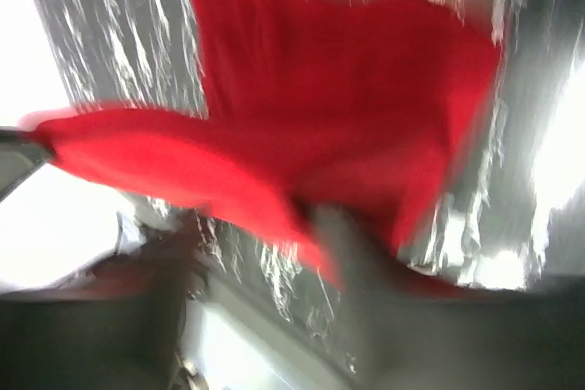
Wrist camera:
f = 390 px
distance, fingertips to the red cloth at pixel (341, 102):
0.152 metres
